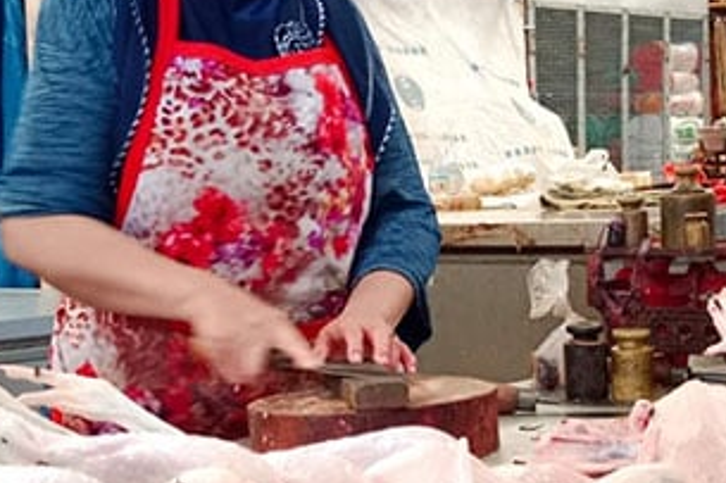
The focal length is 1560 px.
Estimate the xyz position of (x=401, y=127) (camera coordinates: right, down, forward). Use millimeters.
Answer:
(68, -202, 2765)

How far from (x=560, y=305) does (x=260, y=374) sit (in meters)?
1.38

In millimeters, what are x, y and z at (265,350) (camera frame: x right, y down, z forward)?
(-124, 140, 1983)

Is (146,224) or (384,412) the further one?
(146,224)

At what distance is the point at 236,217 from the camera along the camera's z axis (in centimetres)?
252

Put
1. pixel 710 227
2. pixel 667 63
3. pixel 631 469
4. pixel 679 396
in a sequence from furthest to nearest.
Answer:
1. pixel 667 63
2. pixel 710 227
3. pixel 679 396
4. pixel 631 469

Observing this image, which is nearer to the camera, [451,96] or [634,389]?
[634,389]

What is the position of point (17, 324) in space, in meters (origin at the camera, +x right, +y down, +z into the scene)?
(-0.93, 0.23, 4.25)

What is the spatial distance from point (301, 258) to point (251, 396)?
0.80ft

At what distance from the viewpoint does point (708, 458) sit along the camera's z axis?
1.66 metres

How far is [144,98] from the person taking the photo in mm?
2439

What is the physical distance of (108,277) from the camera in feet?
7.44

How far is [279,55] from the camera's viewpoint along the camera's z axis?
255cm

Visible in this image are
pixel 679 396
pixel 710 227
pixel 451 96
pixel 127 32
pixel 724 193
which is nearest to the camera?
pixel 679 396

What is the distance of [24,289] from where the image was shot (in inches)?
201

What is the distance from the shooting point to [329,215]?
260 cm

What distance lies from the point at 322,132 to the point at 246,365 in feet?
2.21

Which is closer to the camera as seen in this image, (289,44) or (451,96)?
(289,44)

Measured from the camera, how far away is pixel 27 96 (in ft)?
8.02

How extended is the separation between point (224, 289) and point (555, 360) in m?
1.01

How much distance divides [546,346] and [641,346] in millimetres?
267

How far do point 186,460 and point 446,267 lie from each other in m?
4.95

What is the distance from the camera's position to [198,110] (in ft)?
8.07
